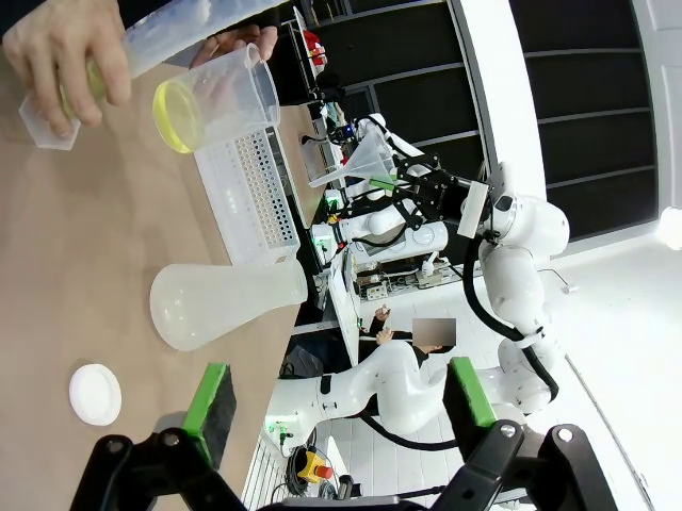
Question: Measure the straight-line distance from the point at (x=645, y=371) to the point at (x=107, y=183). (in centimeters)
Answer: approx 393 cm

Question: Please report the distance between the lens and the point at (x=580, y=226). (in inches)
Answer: Its depth is about 176 in.

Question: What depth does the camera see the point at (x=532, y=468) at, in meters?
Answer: It's about 0.09 m away.

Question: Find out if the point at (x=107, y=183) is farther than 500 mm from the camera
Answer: No

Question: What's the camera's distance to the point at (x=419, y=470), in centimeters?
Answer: Maybe 270 cm.

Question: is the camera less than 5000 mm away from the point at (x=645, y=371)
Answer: Yes

